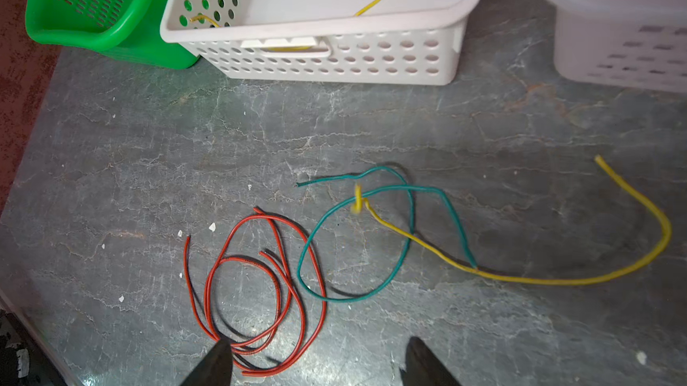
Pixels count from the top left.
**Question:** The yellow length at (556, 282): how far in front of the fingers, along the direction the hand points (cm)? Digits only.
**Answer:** 6.7

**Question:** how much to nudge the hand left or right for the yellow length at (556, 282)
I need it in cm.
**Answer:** right 15.0

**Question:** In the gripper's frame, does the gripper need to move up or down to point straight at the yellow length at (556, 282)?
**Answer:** down

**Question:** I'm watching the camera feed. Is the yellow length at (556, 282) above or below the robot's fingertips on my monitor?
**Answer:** above

